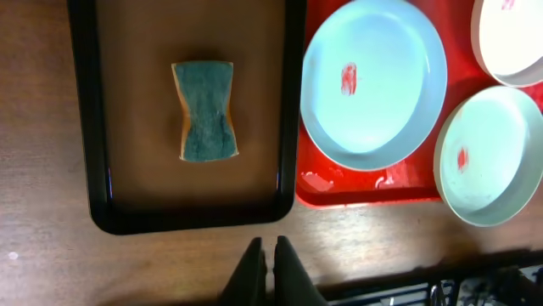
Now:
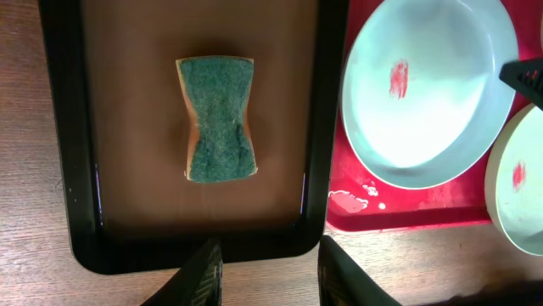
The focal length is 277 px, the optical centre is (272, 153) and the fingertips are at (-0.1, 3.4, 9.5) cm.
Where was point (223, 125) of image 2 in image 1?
[209, 115]
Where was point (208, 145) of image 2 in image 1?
[197, 132]
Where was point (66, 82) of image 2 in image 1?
[86, 81]
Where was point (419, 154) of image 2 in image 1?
[371, 140]
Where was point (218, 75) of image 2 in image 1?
[205, 75]
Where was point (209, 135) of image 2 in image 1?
[199, 123]
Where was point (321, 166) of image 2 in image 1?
[290, 150]
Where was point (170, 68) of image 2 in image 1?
[167, 70]
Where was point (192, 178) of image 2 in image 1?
[185, 158]
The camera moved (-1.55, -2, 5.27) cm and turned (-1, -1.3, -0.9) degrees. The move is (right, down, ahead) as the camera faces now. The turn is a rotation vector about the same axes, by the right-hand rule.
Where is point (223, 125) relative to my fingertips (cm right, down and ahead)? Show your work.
Match in image 1: (209, 115)
Lens distortion: small
Corrected for the turn = (209, 115) rotated by (1, 1.3, 0.9) degrees = (216, 109)
Parallax in y = 109 - 125 = -16 px
Pixels from centre = 109 - 153 = -44 px
Depth = (focal length * move down - pixels from centre * move ahead) / parallax = (277 * (-2) - (-44) * 5.27) / (-16) = (-554 - (-231.88)) / (-16) = -322.12 / (-16) = 20.1 cm
Right of the camera = (x - centre x) * depth / focal length = (223 - 272) * 20.1 / 277 = -3.6 cm
Down from the camera = (y - centre y) * depth / focal length = (125 - 153) * 20.1 / 277 = -2.0 cm
From the fingertips = (right, down, depth) - fingertips = (-3.6, -2.0, 20.1) - (-0.1, 3.4, 9.5) = (-3.5, -5.4, 10.6) cm
Would closing now pinch that exact spot? no
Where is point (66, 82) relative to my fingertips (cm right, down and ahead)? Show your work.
Match in image 1: (86, 81)
Lens distortion: small
Corrected for the turn = (86, 81) rotated by (1, 1.3, 0.9) degrees = (95, 74)
Parallax in x = 95 - 66 = 29 px
Pixels from centre = 95 - 272 = -177 px
Depth = (focal length * move right - pixels from centre * move ahead) / parallax = (277 * (-1.55) - (-177) * 5.27) / 29 = (-429.35 - (-932.79)) / 29 = 503.44 / 29 = 17.4 cm
Right of the camera ~ -13.1 cm
Down from the camera ~ -4.6 cm
From the fingertips = (right, down, depth) - fingertips = (-13.1, -4.6, 17.4) - (-0.1, 3.4, 9.5) = (-13.0, -8.0, 7.9) cm
Would closing now pinch that exact spot? no
